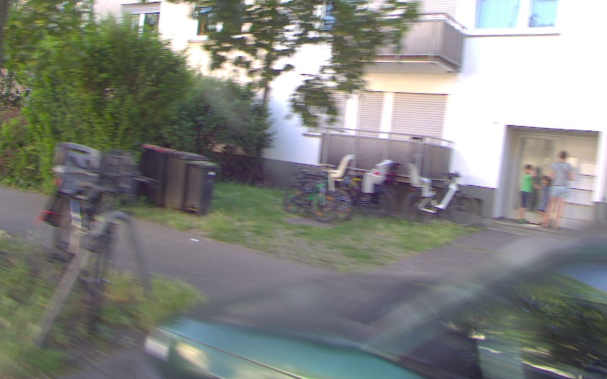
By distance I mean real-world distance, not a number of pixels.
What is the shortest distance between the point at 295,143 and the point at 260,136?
4.16 feet

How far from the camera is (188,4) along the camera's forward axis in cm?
493

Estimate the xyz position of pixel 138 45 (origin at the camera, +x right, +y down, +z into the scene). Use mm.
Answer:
(-2949, -2506, 9392)

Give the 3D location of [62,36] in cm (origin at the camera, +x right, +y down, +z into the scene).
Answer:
(-318, -196, 699)

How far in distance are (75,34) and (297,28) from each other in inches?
123

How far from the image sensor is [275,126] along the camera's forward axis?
1585 centimetres

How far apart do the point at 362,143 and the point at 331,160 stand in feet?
3.42

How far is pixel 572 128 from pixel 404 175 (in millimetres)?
3866

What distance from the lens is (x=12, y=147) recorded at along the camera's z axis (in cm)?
1100

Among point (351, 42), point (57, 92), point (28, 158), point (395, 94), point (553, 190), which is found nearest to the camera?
point (351, 42)

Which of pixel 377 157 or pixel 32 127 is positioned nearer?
pixel 32 127

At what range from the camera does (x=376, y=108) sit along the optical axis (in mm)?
13932

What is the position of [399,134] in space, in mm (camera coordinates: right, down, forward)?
(2568, -1407, 13539)

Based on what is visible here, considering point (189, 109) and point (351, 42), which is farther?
point (189, 109)

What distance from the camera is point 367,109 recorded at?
1412cm

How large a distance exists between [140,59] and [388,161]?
5.43 metres

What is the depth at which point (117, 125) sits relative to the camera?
347 inches

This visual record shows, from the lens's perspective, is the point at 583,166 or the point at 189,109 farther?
the point at 189,109

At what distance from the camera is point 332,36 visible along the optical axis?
19.5 feet

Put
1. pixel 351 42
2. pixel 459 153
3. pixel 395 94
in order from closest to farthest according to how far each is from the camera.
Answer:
pixel 351 42 → pixel 459 153 → pixel 395 94

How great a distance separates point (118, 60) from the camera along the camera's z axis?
336 inches

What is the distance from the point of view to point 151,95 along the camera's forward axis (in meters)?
9.05

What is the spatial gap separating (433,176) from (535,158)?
212 inches
